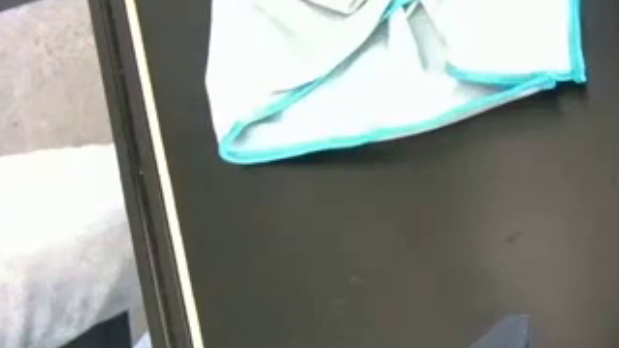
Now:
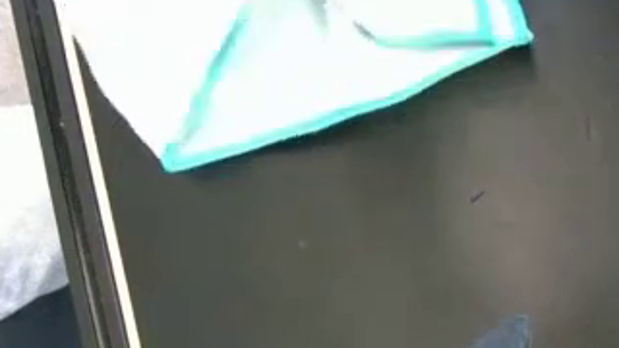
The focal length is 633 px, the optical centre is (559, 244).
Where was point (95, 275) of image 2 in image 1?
[168, 307]
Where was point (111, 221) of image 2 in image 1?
[183, 258]
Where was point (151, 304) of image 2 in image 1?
[218, 333]
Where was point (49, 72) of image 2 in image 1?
[131, 124]
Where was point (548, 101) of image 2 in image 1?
[578, 148]
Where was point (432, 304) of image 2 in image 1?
[472, 335]
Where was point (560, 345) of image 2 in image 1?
out of view
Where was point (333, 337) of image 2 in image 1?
out of view
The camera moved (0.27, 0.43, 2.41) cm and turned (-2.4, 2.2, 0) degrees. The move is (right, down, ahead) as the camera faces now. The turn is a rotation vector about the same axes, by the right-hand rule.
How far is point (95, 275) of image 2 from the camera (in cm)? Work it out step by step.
Same point in image 1: (168, 307)
Lens distortion: too large to triangulate
Estimated depth ≈ 28.7 cm
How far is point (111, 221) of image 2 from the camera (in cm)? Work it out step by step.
Same point in image 1: (183, 258)
Lens distortion: too large to triangulate
Estimated depth ≈ 29.0 cm
